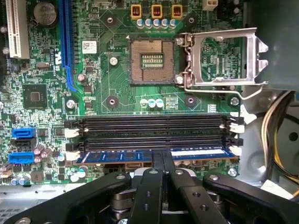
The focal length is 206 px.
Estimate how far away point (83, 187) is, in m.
0.101
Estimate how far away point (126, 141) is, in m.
0.195
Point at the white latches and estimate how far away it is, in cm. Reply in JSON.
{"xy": [72, 155], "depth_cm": 18.1}
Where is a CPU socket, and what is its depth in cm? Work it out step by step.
Position in the image: (152, 60)
Opposite edges: (151, 39), (151, 84)
Apparent span = 84 - 39 = 45 px
Physical span: about 4.1 cm
Depth = focal length * physical span / apparent span = 206 * 4.1 / 45 = 18.8 cm
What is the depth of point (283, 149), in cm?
21.9
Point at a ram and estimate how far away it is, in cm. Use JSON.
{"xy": [131, 156], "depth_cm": 18.1}
